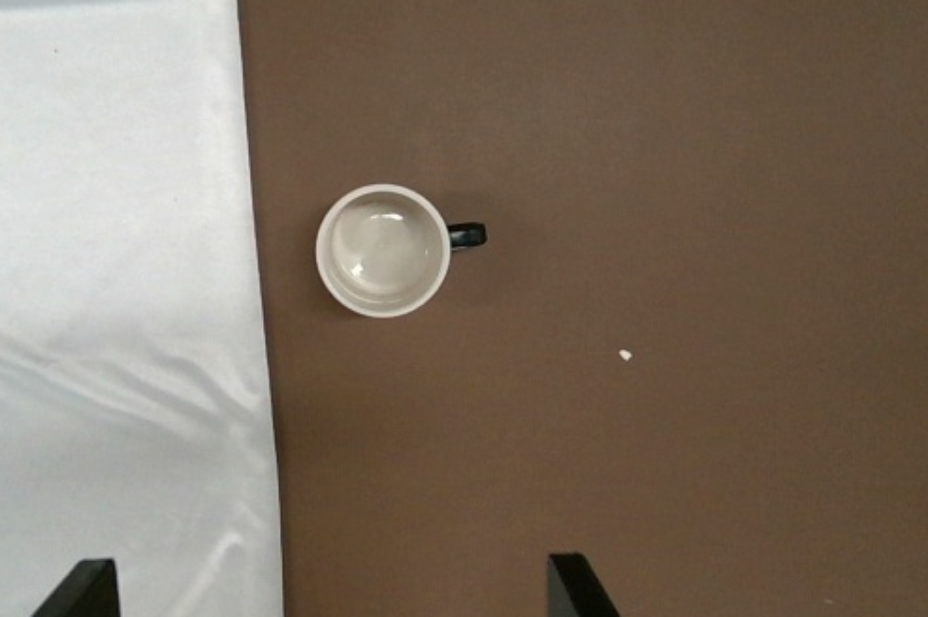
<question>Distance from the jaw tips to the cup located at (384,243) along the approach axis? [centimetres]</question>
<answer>43.8 centimetres in the pointing direction.</answer>
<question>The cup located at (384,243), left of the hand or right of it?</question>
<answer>Right, as far as I can tell.</answer>
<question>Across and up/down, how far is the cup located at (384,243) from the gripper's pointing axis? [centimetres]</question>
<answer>Shift 1.7 centimetres to the right and 5.7 centimetres up.</answer>
